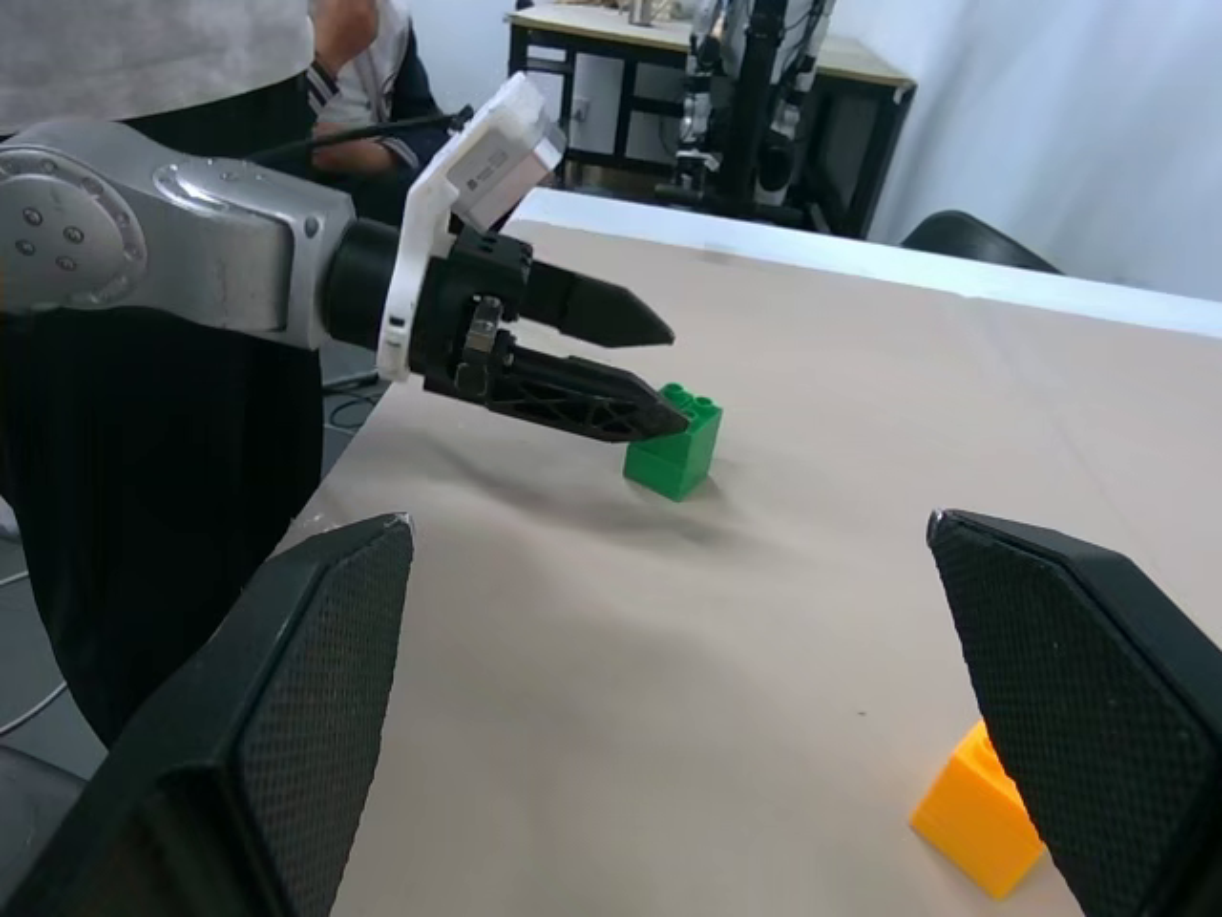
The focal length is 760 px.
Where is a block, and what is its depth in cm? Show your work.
Pixel: (669, 467)
Opposite edges: (654, 489), (700, 398)
Size in pixels = sqrt((700 - 654)^2 + (489 - 398)^2) = 102 px
Actual size ≈ 4.6 cm
Distance = focal length * actual size / size in pixels = 760 * 4.6 / 102 = 34.3 cm
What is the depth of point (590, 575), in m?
0.294
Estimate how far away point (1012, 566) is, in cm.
8.1
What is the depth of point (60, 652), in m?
0.644
